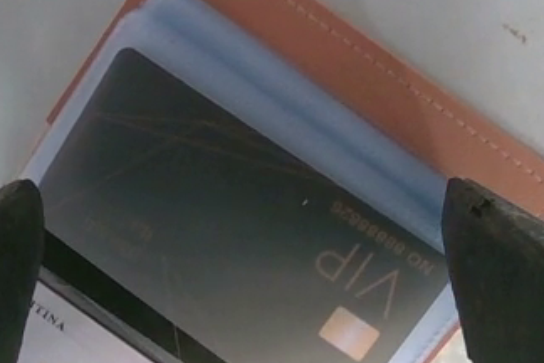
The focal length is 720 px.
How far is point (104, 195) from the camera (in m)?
0.160
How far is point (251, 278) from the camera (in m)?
0.158
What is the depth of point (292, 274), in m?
0.156
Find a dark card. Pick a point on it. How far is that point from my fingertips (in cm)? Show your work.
Where the fingertips would meet: at (241, 198), depth ≈ 14.9 cm
Dark card: at (291, 281), depth ≈ 15.6 cm
Ahead = object depth - fingertip depth = 15.6 - 14.9 = 0.7 cm
Right of the fingertips ≈ 1.1 cm
Down from the fingertips ≈ 1.9 cm
Distance = √(ahead² + right² + down²) = √(0.7² + 1.1² + 1.9²) = 2.3 cm
